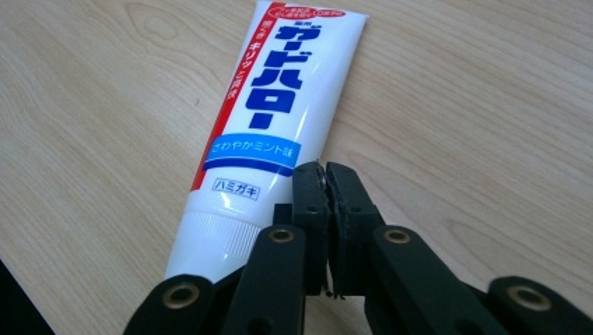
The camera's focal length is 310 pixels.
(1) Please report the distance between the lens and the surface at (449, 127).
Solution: That's 14.1 centimeters.
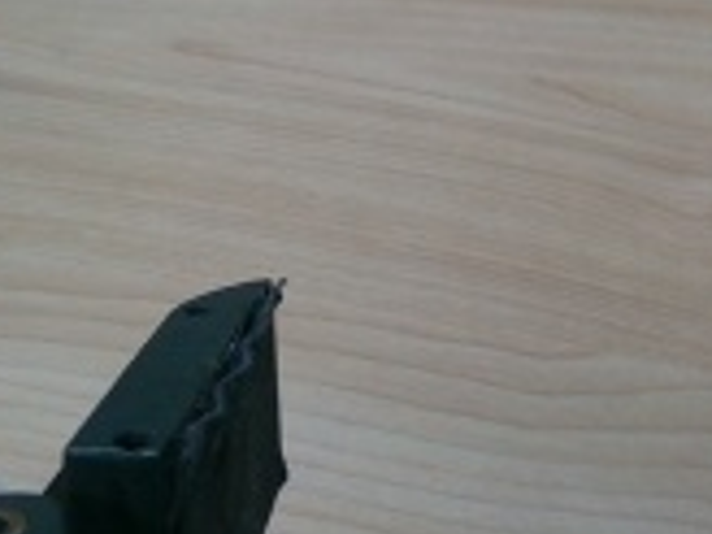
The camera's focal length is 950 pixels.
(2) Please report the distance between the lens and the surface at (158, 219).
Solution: That's 25.6 centimeters.
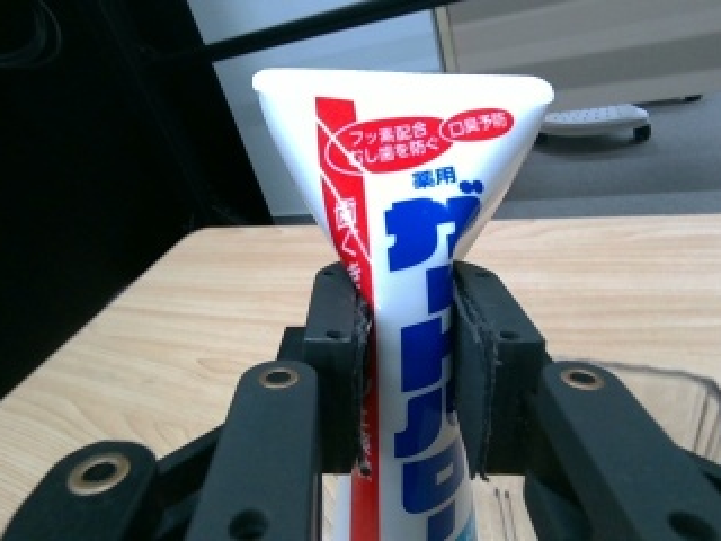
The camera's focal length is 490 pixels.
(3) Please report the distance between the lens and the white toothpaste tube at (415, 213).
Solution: That's 8.9 centimeters.
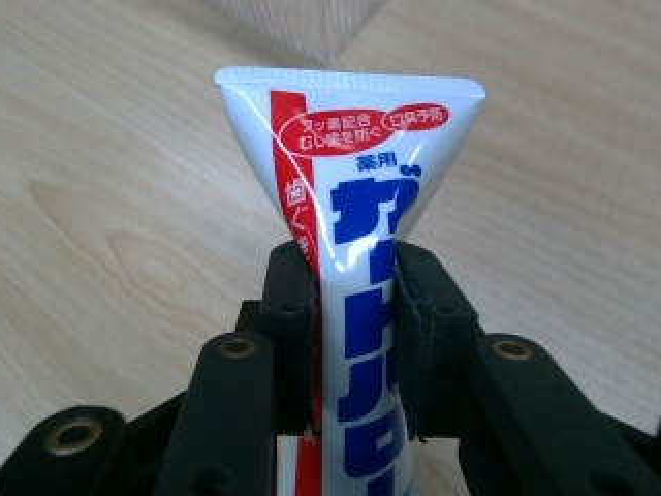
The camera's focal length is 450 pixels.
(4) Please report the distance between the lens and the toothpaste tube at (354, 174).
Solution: That's 8.9 centimeters.
